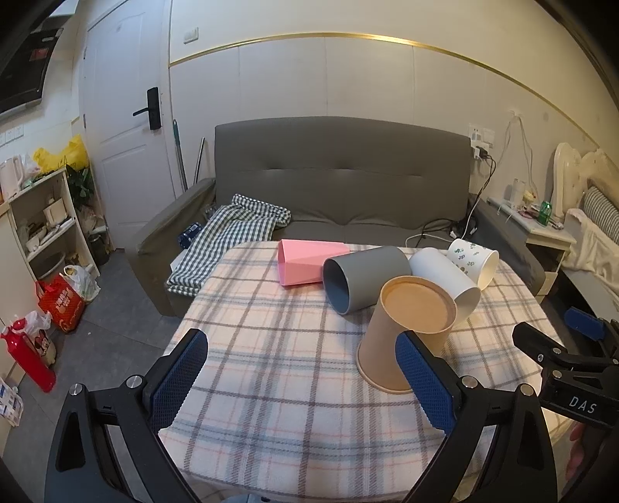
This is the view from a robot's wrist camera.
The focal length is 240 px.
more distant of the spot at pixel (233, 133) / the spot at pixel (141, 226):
spot at pixel (141, 226)
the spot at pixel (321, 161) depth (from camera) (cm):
89.8
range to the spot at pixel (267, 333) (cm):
26.9
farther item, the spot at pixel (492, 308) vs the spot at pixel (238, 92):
spot at pixel (238, 92)
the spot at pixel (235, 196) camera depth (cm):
98.5
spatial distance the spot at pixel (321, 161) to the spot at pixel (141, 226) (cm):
127.7
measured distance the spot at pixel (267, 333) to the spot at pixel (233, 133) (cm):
94.2
